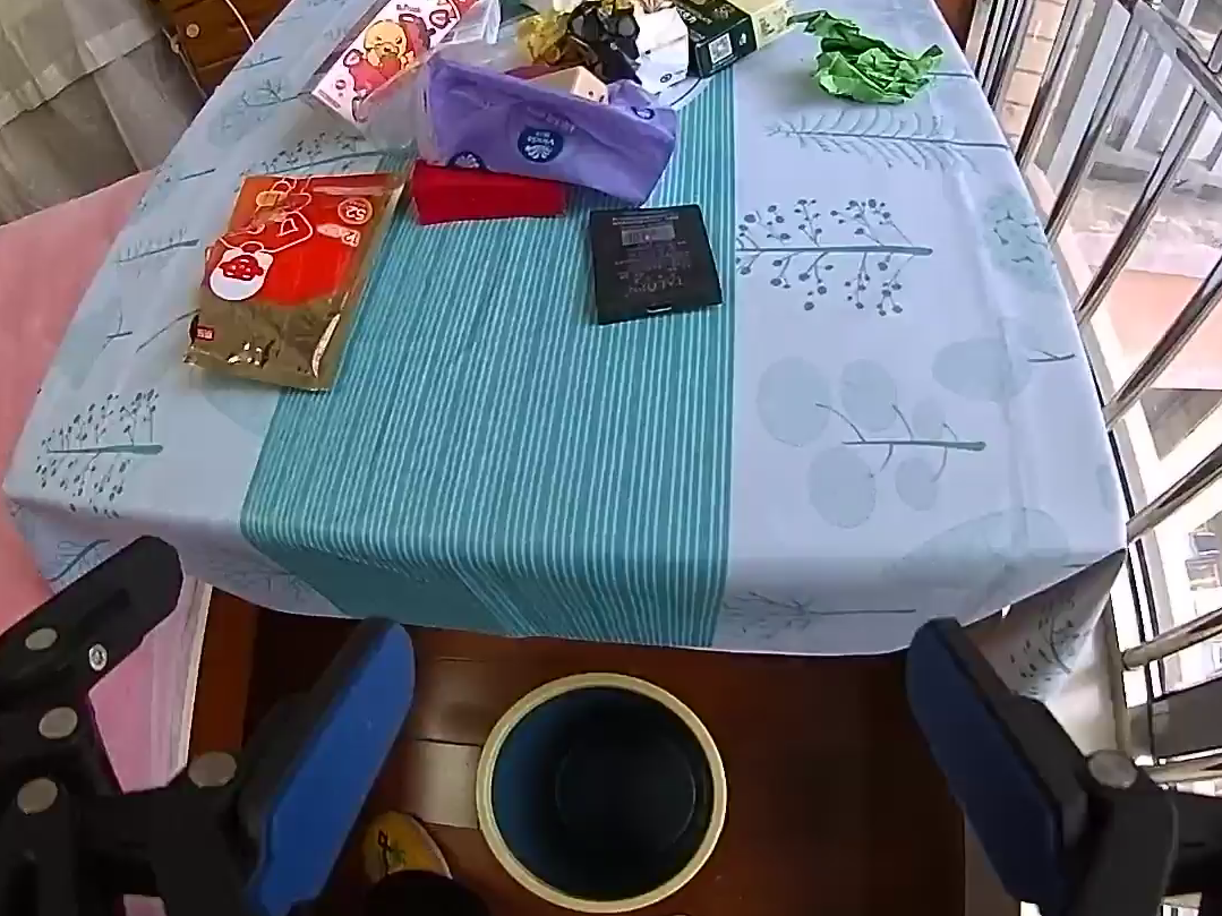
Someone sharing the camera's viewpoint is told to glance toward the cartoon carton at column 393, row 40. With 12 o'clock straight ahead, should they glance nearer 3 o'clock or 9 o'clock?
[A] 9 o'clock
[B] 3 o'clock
A
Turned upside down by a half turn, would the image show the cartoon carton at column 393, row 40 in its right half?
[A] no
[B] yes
B
